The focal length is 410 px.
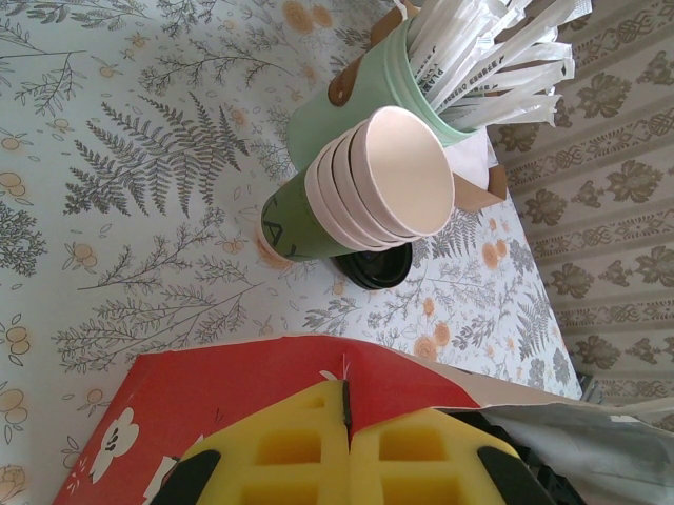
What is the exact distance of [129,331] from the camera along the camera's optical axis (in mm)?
281

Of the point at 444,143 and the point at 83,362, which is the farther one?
the point at 444,143

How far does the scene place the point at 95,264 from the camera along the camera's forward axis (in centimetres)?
27.6

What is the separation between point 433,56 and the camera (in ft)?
0.92

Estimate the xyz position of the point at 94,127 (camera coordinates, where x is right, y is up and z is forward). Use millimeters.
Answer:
(-179, 91, 294)

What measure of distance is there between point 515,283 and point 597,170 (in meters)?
0.23

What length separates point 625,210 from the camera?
2.125 feet

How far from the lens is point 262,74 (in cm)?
40.6

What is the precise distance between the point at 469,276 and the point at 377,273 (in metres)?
0.20

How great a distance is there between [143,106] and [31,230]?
0.416ft

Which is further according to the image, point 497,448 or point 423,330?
point 423,330

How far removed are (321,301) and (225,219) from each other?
0.387 feet

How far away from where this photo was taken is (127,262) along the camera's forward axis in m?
0.29

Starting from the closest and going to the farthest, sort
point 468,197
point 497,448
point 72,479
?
point 497,448, point 72,479, point 468,197

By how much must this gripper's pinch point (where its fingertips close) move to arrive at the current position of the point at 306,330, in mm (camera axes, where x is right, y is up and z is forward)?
(-32, -37, 281)

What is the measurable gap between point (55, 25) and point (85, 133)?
0.08 meters

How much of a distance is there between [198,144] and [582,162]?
0.61 meters

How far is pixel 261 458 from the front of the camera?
0.07 m

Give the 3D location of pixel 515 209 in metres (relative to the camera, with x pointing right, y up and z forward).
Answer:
(0.298, 0.074, 0.697)

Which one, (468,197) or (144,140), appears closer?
(144,140)

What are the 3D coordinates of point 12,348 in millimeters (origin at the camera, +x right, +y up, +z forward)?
(-194, -56, 239)

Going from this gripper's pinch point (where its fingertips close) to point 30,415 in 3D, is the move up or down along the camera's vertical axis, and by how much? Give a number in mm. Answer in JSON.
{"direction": "down", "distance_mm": 61}

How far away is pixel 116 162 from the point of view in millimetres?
299

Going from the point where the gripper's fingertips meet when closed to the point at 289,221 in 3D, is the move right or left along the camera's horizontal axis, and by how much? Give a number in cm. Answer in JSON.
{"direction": "left", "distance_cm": 4.1}

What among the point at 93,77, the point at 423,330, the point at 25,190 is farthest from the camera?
the point at 423,330

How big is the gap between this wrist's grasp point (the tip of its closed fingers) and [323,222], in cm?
19.9

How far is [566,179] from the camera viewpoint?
694 mm
